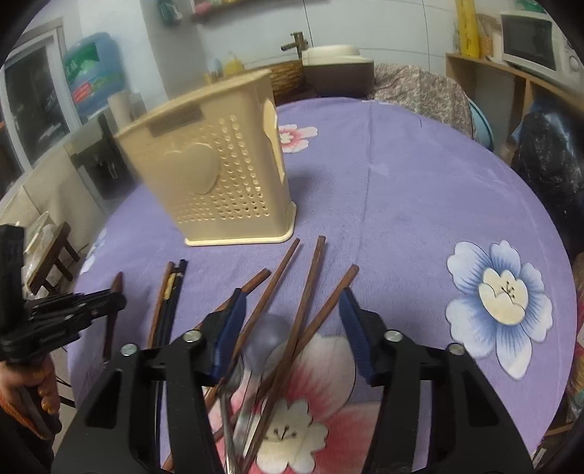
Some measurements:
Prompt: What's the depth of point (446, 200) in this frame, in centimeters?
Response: Approximately 21.8 centimeters.

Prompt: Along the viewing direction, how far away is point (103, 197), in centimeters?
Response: Approximately 85.6 centimeters.

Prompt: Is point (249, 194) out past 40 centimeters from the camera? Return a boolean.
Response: False

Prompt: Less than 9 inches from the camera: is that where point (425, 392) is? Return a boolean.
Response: True

